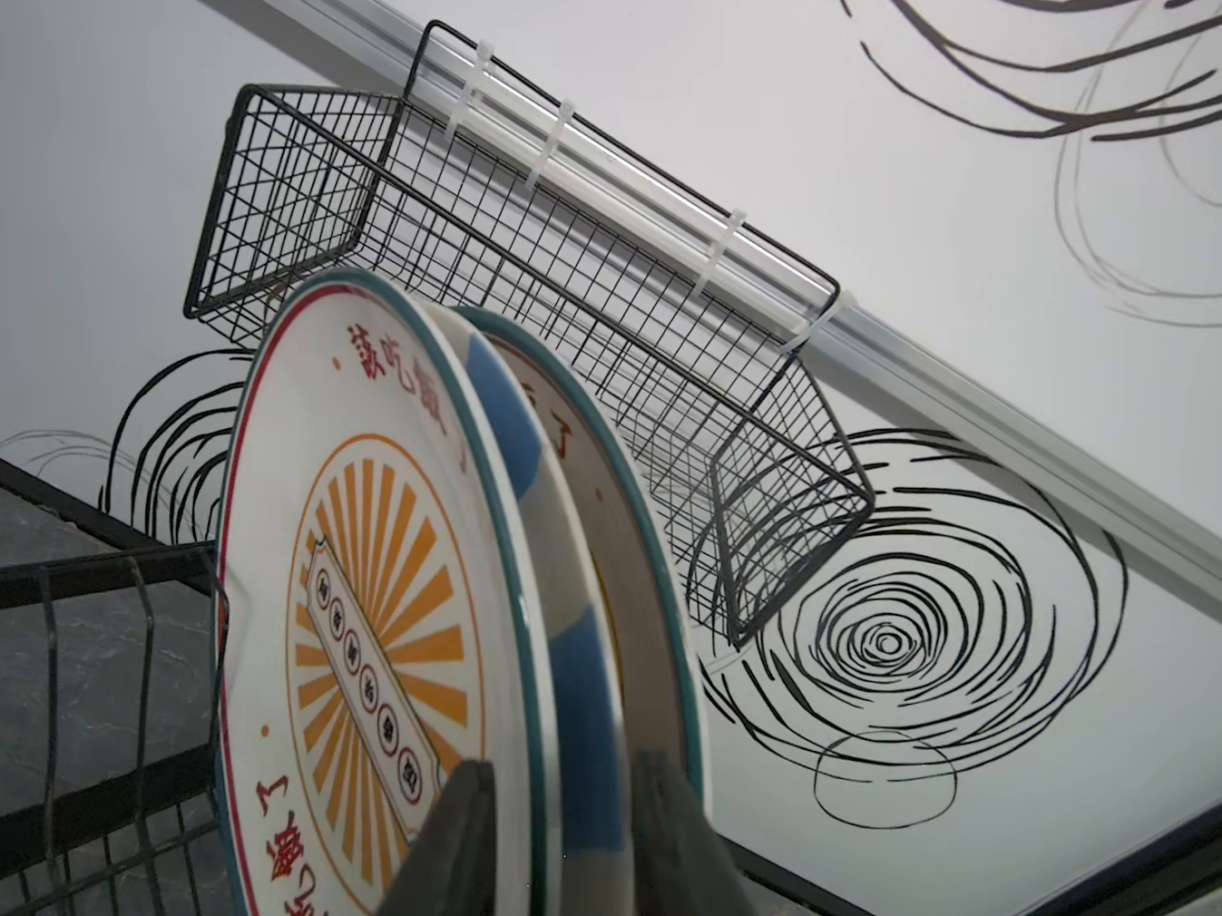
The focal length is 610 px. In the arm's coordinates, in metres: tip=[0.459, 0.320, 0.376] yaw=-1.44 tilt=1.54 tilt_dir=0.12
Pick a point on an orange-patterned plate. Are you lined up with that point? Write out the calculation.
Orange-patterned plate: at (384, 639)
Spot straight below the gripper: (553, 783)
Gap right in the picture: about -0.026 m
Gap up in the picture: about 0.064 m
Picture right, in the arm's axes = (cos(yaw), sin(yaw)) = (cos(-1.44), sin(-1.44)) = (0.130, -0.991)
Picture up, in the arm's axes = (-sin(yaw), cos(yaw)) = (0.991, 0.130)
Move = gap right * picture right + gap up * picture up = -0.026 * (0.130, -0.991) + 0.064 * (0.991, 0.130) = (0.060, 0.034) m
New position = tip + move = (0.459, 0.320) + (0.060, 0.034) = (0.519, 0.354) m
Distance to move = sqrt(0.060^2 + 0.034^2) = 0.069 m
Lined up (within 0.02 m)? 0.069 >= 0.02, so no
